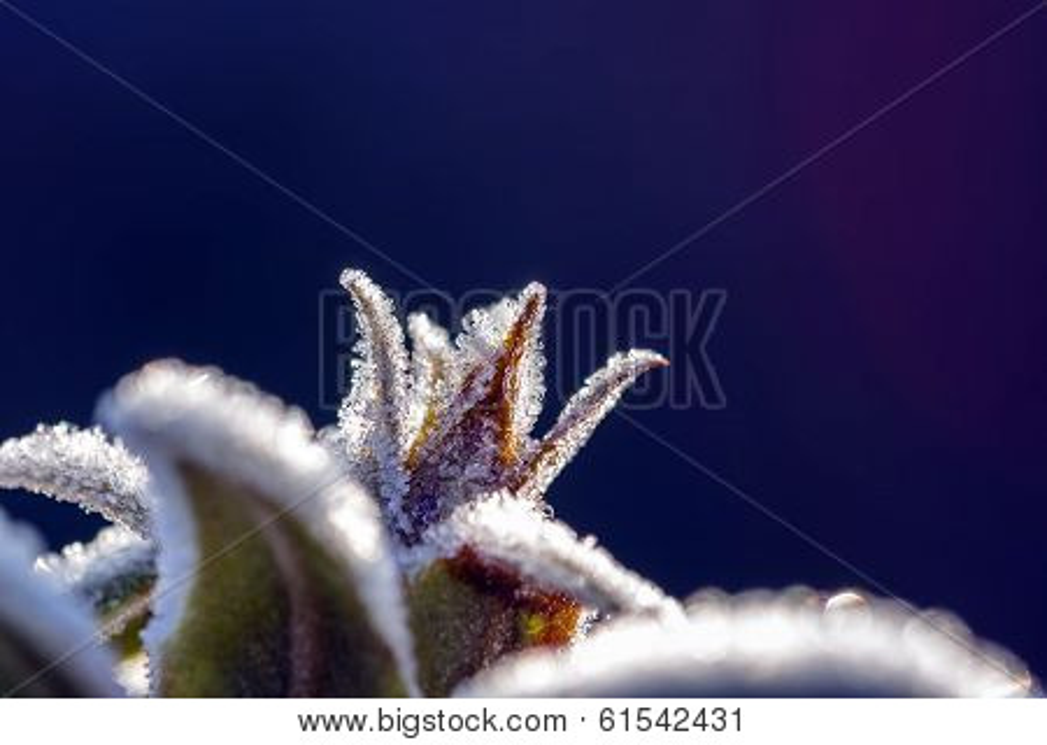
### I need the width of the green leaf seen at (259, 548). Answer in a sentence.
Measured across, the green leaf seen at (259, 548) comes to 0.9 cm.

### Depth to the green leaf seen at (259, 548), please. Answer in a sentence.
From the viewpoint of this photo, the green leaf seen at (259, 548) is 7.0 cm away.

